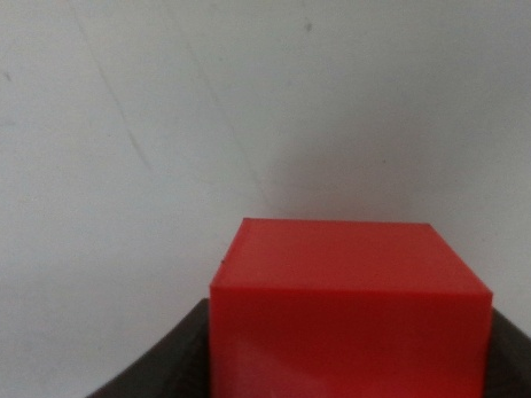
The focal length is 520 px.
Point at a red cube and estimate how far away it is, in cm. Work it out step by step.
Position in the image: (350, 304)
Endpoints: (210, 315), (491, 315)
Apparent span = 491 - 210 = 281 px
Actual span ~ 5.2 cm
Depth = focal length * actual span / apparent span = 520 * 5.2 / 281 = 9.6 cm
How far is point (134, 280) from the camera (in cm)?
15.5
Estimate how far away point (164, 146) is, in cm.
14.7
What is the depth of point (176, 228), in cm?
15.2
